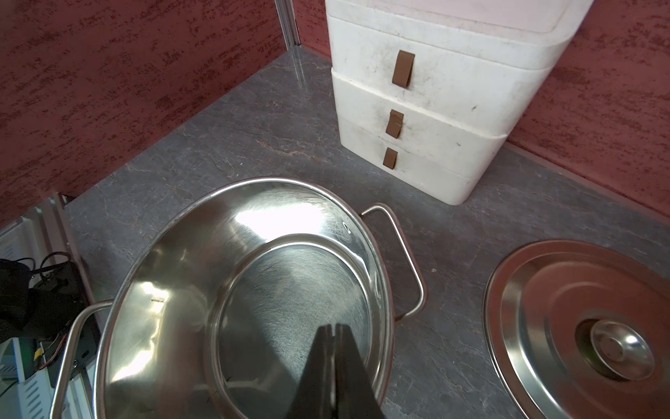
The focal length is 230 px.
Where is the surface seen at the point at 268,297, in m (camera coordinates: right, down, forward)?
(-0.099, 0.137, 0.374)

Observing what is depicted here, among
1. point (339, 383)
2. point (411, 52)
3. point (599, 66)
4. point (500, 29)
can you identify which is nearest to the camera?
point (339, 383)

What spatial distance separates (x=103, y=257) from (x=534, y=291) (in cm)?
72.8

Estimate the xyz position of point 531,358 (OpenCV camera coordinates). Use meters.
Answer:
(0.253, 0.179, 0.294)

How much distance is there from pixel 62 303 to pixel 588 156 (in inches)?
35.67

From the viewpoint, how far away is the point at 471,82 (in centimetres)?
25.4

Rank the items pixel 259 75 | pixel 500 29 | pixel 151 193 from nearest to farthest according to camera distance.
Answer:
pixel 500 29
pixel 151 193
pixel 259 75

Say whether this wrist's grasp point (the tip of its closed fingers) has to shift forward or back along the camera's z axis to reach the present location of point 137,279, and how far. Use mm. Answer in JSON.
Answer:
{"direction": "forward", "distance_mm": 146}

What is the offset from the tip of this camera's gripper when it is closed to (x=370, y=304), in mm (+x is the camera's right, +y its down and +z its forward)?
(57, 86, 250)

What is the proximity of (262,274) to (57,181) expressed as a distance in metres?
0.556

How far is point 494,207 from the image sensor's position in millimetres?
399

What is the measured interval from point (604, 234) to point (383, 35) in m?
0.430

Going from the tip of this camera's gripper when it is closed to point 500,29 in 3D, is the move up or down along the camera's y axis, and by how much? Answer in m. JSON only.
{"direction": "up", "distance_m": 0.200}

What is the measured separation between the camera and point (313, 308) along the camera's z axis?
1.175 ft

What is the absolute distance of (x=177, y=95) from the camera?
24.28 inches

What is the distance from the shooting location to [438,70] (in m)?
0.266

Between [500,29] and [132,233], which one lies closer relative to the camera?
[500,29]

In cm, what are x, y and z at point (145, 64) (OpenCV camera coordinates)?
(-42.5, -30.1, 53.8)

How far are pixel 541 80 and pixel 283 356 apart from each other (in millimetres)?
425

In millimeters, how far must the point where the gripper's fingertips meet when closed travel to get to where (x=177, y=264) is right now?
266

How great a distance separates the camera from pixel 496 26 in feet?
0.714

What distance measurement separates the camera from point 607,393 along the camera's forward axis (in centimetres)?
26.6

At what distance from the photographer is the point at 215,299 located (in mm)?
366

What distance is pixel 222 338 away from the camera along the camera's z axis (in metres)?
0.353

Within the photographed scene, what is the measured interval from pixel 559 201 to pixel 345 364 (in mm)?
494

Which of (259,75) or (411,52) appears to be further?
(259,75)

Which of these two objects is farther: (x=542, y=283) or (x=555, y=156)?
(x=555, y=156)
